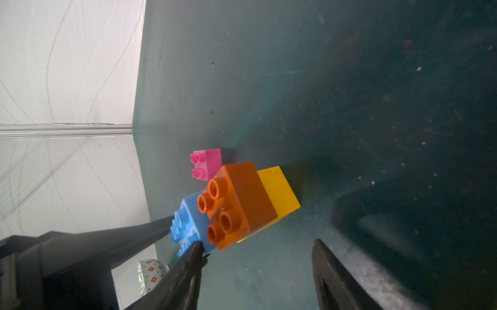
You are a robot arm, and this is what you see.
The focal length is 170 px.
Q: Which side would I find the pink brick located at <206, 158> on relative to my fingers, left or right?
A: left
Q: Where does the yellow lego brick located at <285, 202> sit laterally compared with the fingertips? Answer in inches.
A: right 0.9
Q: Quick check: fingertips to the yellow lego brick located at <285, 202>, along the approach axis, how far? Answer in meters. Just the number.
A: 0.028
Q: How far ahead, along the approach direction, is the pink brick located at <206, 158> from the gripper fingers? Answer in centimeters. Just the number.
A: 10.3
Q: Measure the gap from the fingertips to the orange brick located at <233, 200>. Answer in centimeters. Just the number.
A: 3.4
